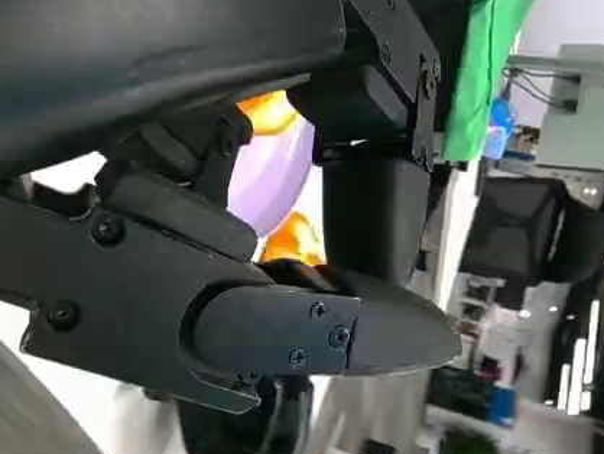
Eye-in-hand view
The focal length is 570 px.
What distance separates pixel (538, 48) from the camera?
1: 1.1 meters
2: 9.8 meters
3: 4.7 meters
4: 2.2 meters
4
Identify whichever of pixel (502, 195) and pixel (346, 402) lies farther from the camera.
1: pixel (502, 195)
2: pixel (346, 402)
2
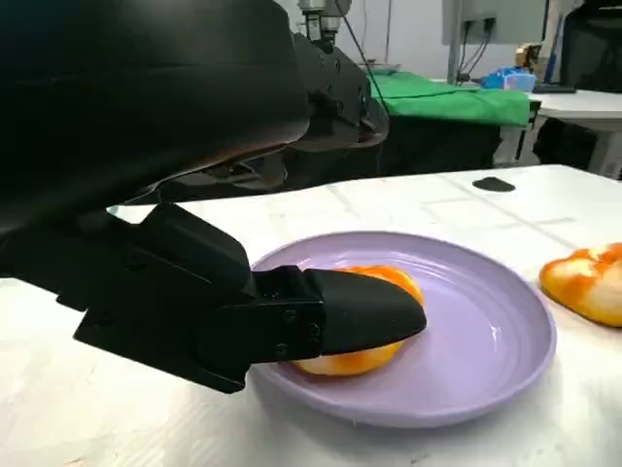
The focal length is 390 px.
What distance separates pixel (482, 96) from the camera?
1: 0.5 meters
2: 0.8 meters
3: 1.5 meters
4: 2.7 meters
2
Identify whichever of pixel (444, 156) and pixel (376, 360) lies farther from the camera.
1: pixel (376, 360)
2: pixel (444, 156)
2
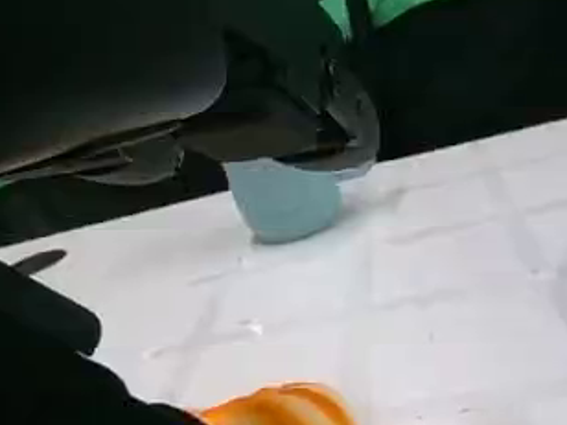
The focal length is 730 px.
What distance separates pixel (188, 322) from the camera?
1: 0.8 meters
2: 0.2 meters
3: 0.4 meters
3
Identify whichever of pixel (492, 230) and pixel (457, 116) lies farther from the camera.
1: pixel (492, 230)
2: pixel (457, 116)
2
